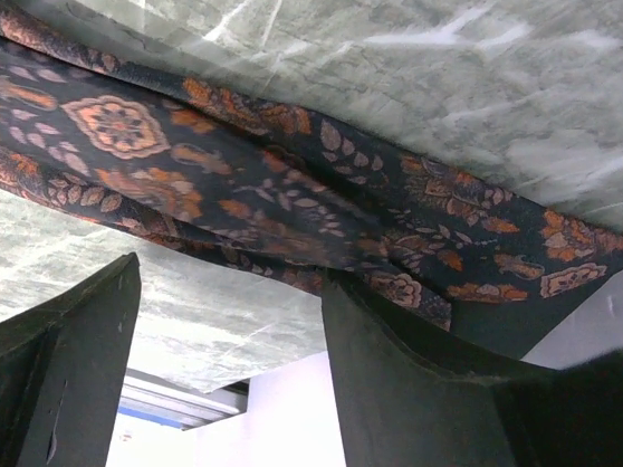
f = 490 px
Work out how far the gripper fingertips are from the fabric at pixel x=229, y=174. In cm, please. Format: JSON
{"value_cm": 5}
